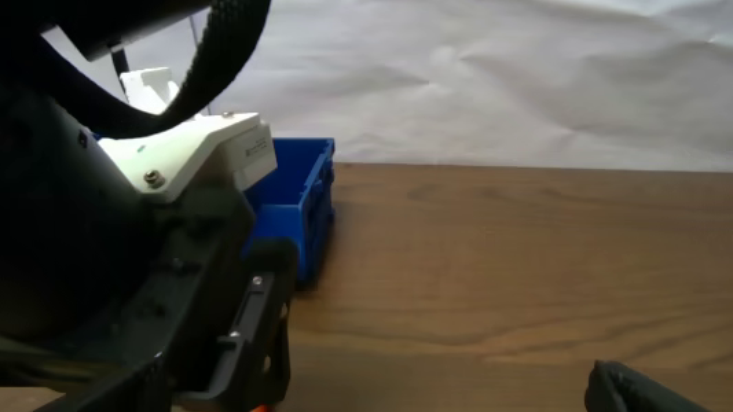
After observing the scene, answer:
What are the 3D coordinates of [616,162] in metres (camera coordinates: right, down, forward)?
(0.329, -0.057, 0.577)

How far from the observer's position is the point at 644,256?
0.40m

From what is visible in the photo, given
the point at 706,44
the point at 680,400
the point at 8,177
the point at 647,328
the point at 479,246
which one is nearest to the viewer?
the point at 680,400

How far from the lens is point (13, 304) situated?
0.367 ft

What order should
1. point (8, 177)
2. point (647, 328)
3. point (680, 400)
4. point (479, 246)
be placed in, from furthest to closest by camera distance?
1. point (479, 246)
2. point (647, 328)
3. point (8, 177)
4. point (680, 400)

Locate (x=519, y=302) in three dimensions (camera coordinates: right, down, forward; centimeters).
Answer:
(12.3, 7.8, 35.3)

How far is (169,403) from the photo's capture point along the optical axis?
0.10 m

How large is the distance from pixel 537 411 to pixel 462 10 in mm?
440

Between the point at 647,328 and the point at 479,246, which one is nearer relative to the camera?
the point at 647,328

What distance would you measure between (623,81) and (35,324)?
23.74 inches

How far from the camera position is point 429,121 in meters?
0.59

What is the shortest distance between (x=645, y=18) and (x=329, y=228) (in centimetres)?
43.0

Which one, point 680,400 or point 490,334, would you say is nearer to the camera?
point 680,400

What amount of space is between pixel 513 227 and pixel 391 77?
0.821ft

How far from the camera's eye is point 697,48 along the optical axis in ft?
1.67

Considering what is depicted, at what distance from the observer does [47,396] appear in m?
0.29

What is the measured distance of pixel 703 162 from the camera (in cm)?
56.2

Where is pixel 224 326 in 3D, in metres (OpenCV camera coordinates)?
(-0.042, 0.036, 0.134)

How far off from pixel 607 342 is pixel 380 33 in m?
0.42

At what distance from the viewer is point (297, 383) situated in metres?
0.29

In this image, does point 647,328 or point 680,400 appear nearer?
point 680,400

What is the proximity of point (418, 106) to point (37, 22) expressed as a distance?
507mm

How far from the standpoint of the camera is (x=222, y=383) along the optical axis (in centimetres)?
12.2
